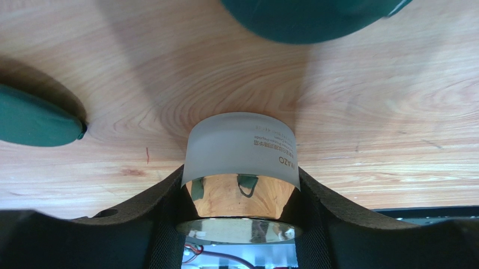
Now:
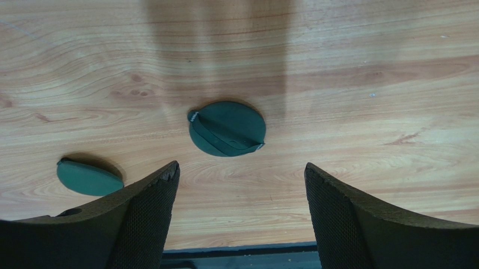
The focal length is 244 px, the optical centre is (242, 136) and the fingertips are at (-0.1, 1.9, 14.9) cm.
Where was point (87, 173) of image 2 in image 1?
out of view
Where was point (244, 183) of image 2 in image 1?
[318, 119]
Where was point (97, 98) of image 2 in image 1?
out of view
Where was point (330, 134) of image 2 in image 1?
out of view
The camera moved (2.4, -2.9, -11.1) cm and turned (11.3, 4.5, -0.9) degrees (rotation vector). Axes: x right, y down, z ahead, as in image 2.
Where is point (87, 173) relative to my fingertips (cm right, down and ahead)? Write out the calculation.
In image 1: out of view, so can't triangulate
Depth ≈ 18.9 cm
Right of the camera ≈ -12.2 cm
Down from the camera ≈ 2.9 cm
Offset = (right, down, depth) − fingertips = (-12.2, 2.9, 18.9) − (-0.1, 1.9, 14.9) = (-12.1, 1.0, 4.0) cm
Would closing now pinch that exact spot? no
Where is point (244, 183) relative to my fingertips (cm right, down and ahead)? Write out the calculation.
In image 1: (318, 119)
Lens distortion: small
Corrected for the turn = (318, 119) rotated by (-11.3, -4.5, 0.9) degrees = (298, 168)
Parallax in x = 298 − 244 = 54 px
Pixels from centre = 298 − 242 = 56 px
Depth = (focal length × move right − pixels from centre × move ahead) ÷ parallax = (244 × 2.4 − 56 × (-11.1)) ÷ 54 = (585.6 − (-621.6)) ÷ 54 = 1207.2 ÷ 54 = 22.4 cm
Right of the camera = (x − centre x) × depth ÷ focal length = (244 − 242) × 22.4 ÷ 244 = 0.2 cm
Down from the camera = (y − centre y) × depth ÷ focal length = (183 − 136) × 22.4 ÷ 244 = 4.3 cm
Offset = (right, down, depth) − fingertips = (0.2, 4.3, 22.4) − (-0.1, 1.9, 14.9) = (0.3, 2.4, 7.5) cm
Would closing now pinch that exact spot? no
